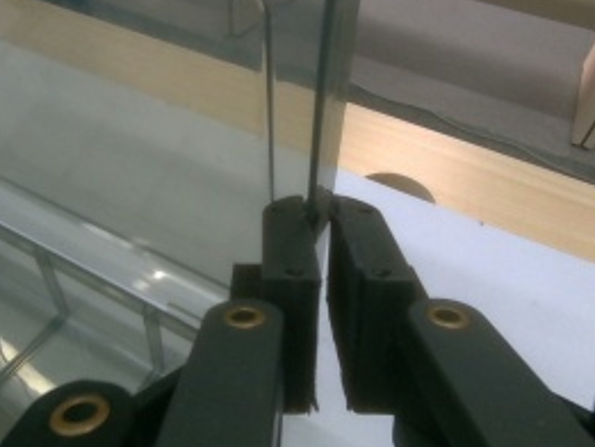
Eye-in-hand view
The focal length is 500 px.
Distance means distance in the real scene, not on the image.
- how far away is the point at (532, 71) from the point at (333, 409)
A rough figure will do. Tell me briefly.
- Straight line: 1.8 m.
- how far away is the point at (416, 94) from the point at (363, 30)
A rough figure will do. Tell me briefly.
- Straight line: 0.4 m.
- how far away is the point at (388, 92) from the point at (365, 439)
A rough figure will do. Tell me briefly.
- Straight line: 1.4 m.
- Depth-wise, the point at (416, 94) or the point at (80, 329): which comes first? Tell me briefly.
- The point at (80, 329) is the nearer one.
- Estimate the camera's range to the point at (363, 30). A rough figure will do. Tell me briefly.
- The point at (363, 30) sits about 1.8 m away.
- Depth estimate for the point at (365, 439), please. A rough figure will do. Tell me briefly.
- Its depth is about 0.2 m.
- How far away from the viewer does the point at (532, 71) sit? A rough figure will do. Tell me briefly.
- Close to 1.7 m.
